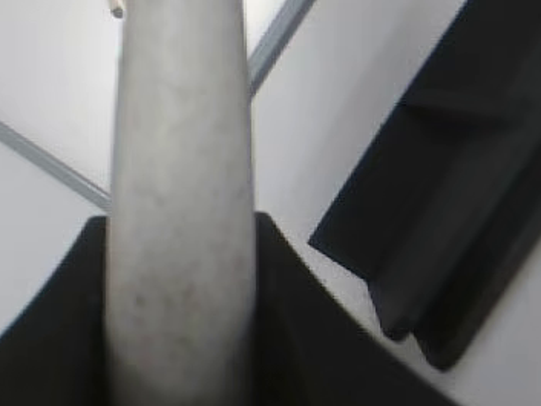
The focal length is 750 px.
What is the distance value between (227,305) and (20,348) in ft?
0.08

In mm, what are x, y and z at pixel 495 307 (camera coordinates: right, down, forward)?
(92, 42, 332)

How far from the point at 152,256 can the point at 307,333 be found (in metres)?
0.02

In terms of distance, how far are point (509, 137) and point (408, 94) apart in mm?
94

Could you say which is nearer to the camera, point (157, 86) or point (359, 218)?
point (157, 86)

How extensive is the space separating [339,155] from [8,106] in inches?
6.11

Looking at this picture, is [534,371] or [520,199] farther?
[534,371]

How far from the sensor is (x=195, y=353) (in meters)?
0.09

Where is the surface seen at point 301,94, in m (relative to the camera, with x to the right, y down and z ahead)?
(0.014, -0.048, 0.334)

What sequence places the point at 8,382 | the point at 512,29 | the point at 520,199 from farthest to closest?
the point at 512,29
the point at 520,199
the point at 8,382

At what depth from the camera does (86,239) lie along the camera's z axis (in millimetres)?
106

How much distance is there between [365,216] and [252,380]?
23.8 cm

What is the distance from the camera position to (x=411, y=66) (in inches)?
12.96

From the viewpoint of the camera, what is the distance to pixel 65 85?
0.34 m

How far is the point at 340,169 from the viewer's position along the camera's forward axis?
1.098 ft

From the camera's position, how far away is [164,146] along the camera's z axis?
0.09 metres

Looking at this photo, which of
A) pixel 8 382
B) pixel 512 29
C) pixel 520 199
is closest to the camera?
pixel 8 382

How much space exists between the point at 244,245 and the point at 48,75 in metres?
0.27

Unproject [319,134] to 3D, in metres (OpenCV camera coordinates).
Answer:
(0.022, -0.030, 0.334)

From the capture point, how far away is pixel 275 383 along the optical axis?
8.3 centimetres

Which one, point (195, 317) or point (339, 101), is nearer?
point (195, 317)

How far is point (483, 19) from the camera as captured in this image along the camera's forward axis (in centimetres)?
32.2

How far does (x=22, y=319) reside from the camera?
0.09 metres
